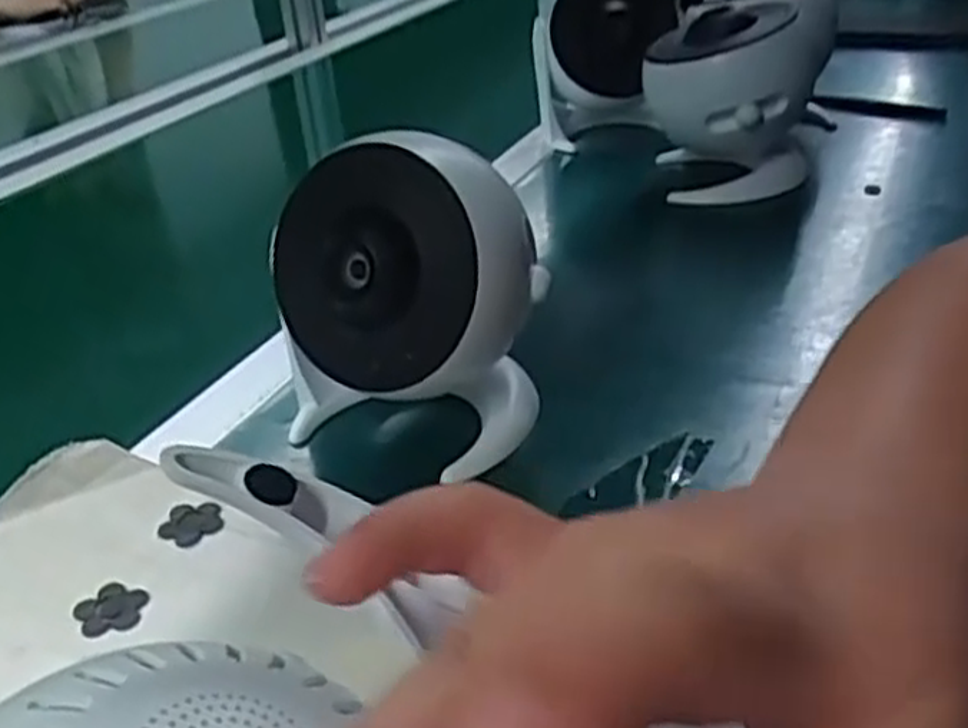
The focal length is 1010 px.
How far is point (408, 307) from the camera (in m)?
0.411
